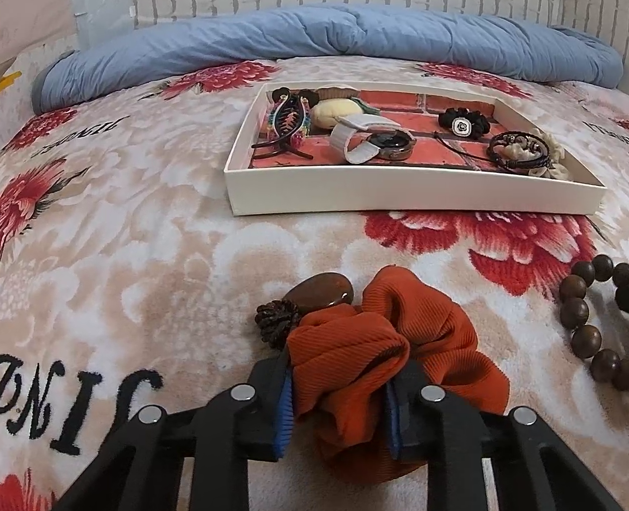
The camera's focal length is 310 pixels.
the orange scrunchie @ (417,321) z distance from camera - 10 centimeters
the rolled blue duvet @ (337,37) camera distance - 62 centimeters
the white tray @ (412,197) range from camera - 20 centimeters
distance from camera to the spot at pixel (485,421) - 6 centimeters
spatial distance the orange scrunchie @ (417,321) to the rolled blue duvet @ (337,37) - 76 centimeters
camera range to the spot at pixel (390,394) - 8 centimeters
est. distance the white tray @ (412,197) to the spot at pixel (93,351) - 22 centimeters
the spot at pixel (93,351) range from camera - 13 centimeters
